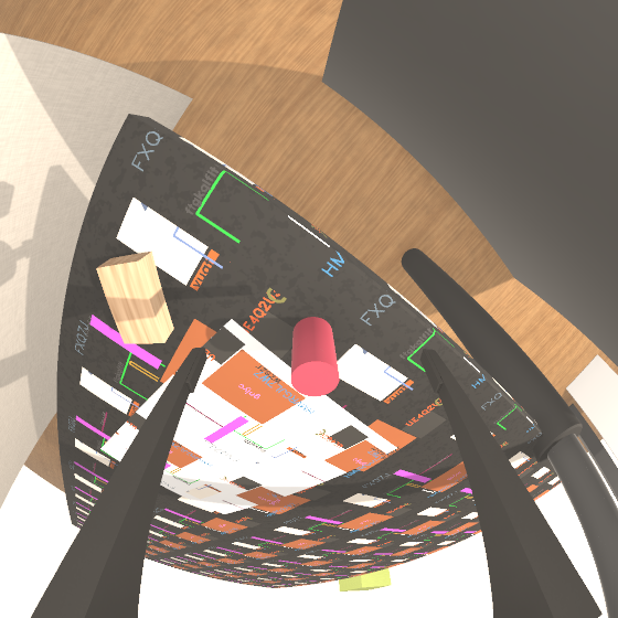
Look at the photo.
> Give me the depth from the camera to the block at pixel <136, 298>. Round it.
It's roughly 15 cm from the lens.
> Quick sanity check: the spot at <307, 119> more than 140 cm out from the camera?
no
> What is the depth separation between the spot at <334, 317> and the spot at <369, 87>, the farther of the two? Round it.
32 cm more distance.
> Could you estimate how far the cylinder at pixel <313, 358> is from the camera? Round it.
It's about 15 cm away.
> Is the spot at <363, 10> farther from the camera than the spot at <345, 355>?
yes
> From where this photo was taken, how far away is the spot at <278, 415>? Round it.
23 cm or so.
